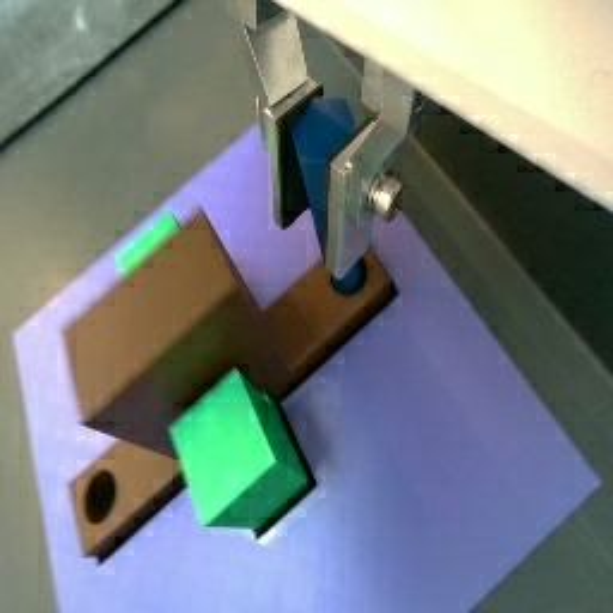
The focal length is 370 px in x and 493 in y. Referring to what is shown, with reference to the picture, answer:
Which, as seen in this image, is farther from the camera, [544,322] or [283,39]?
[544,322]

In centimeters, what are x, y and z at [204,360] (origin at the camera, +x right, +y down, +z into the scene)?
(-3.3, 1.4, 13.1)

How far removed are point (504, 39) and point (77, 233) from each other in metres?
0.354

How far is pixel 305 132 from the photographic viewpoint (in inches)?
4.70

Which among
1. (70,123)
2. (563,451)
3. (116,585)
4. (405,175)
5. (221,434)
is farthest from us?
(70,123)

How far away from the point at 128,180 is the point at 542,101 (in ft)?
1.123

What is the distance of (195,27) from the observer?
1.250 ft

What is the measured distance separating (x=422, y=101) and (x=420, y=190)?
0.183 meters

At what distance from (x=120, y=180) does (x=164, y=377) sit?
26.5cm

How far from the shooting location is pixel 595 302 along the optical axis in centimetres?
20.1

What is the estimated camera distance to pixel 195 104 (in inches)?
13.65

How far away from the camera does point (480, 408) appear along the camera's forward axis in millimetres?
166

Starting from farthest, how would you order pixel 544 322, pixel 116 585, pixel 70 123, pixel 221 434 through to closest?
1. pixel 70 123
2. pixel 544 322
3. pixel 116 585
4. pixel 221 434

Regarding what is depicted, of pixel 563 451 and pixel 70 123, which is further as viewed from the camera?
pixel 70 123

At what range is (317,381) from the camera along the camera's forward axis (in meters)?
0.186

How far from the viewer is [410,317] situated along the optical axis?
186mm

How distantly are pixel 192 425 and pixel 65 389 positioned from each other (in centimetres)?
12.8

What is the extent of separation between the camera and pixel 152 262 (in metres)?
0.129

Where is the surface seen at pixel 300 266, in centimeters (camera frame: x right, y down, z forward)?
(0.0, -1.6, 20.9)

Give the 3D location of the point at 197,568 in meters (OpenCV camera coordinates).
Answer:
(-0.047, 0.091, 0.172)

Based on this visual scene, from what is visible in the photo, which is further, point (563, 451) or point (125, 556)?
point (125, 556)

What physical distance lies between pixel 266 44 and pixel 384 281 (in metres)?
0.101

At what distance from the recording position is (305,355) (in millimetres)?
182
